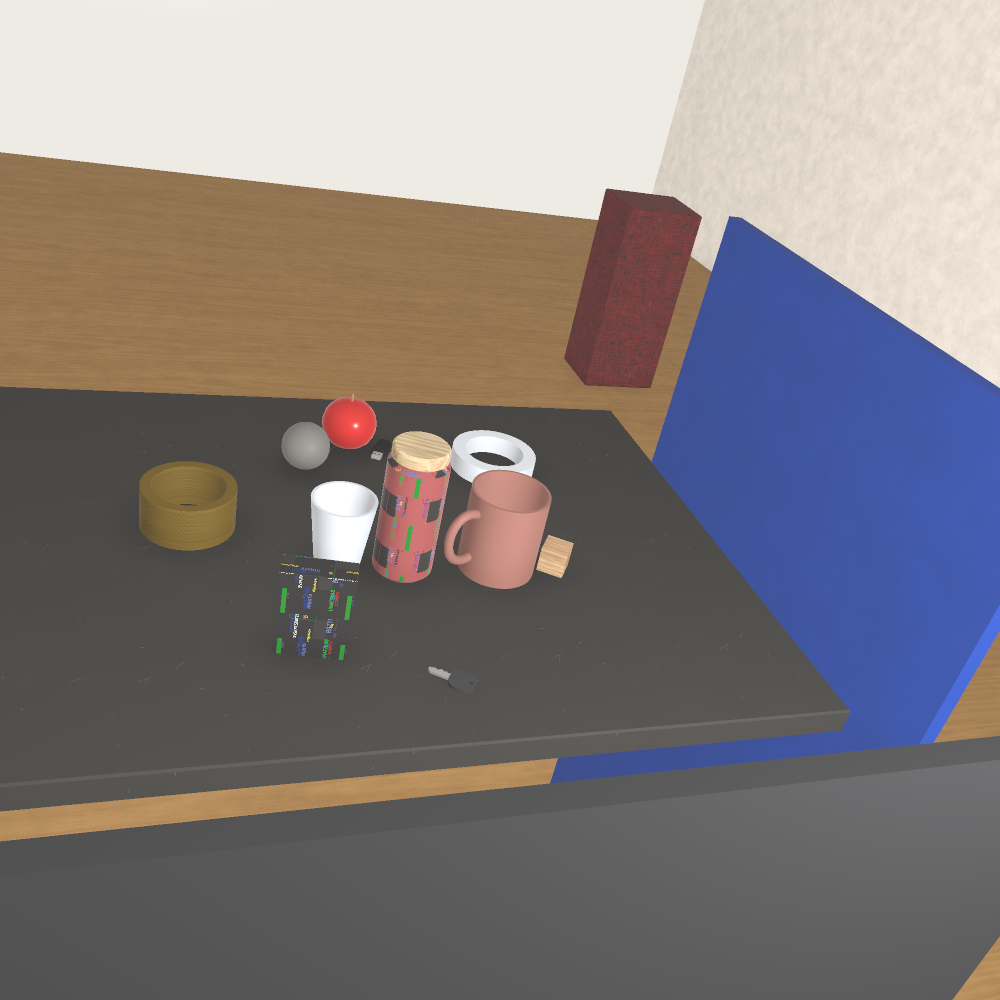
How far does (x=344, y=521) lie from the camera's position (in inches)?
37.86

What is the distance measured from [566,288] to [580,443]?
11.221 ft

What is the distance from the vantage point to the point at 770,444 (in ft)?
4.214

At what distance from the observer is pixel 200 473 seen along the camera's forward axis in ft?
3.435

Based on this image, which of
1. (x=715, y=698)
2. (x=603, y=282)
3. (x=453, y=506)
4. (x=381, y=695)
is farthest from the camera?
(x=603, y=282)

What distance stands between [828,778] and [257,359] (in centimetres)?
301.7

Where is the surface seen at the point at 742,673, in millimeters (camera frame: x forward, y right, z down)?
(1002, 249, 178)

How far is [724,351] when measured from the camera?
1386 mm

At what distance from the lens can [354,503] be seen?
3.350 feet

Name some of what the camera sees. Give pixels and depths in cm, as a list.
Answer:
- cup [341,529]: 96.8 cm

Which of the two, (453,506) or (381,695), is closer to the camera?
(381,695)

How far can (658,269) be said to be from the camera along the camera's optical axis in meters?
3.536

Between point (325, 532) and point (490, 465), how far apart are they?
0.996 feet

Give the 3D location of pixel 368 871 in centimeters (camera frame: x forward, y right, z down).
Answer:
(52.9, -7.1, 20.1)

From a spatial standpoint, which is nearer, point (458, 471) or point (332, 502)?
point (332, 502)

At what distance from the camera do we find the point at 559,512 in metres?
1.203

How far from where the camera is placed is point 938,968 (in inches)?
32.53

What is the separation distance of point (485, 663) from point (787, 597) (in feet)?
1.621
